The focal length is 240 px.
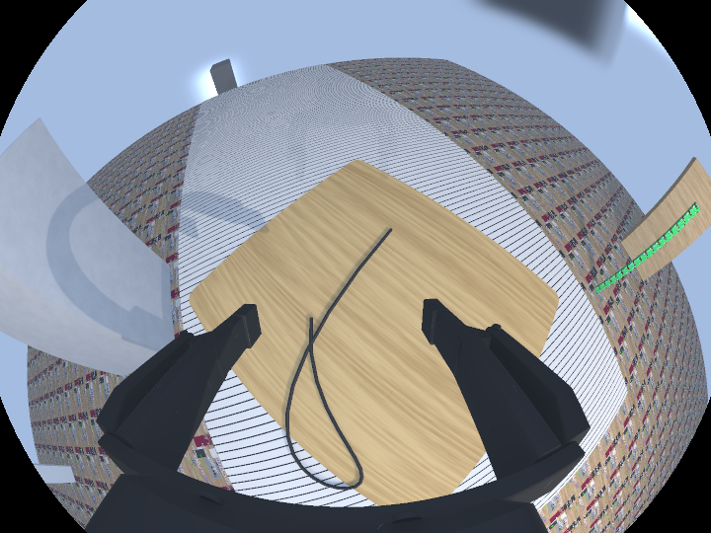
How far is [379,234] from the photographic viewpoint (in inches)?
12.41

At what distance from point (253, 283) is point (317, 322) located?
0.330 feet

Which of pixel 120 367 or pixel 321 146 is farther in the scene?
pixel 120 367

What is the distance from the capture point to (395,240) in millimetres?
310

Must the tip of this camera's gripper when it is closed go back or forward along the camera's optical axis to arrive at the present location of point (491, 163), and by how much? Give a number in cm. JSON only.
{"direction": "forward", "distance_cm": 145.9}

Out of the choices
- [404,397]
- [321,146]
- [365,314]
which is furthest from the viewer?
[321,146]

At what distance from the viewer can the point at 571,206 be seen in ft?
4.600

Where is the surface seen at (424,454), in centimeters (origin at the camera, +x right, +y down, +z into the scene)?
(7.2, 19.8, 18.5)

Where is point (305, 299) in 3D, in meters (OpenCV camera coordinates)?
(-0.059, 0.039, 0.273)

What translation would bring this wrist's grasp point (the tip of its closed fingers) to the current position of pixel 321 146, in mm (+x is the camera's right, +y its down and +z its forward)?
(-58, -270, 284)

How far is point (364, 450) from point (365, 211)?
1.001 ft

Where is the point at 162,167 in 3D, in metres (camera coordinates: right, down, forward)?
(-2.101, -1.080, 1.794)

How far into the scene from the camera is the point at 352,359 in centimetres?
23.9

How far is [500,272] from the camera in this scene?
0.929 ft

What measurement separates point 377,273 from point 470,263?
0.129 m

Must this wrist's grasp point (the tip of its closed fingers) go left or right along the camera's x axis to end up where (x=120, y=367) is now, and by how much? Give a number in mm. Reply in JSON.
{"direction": "left", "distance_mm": 1295}

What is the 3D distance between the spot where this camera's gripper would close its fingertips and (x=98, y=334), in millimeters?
1095

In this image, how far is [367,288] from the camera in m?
0.278

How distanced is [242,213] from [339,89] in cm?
54.9

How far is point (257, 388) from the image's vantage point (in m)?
0.222

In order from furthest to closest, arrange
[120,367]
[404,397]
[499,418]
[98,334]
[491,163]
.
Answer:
[491,163] > [120,367] > [98,334] > [404,397] > [499,418]

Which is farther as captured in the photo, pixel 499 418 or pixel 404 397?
pixel 404 397

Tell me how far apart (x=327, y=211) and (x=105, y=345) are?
3.817 feet

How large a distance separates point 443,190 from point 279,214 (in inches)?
10.43

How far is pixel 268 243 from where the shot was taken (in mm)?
313

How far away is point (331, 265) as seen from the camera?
0.966ft

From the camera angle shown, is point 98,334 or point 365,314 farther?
point 98,334
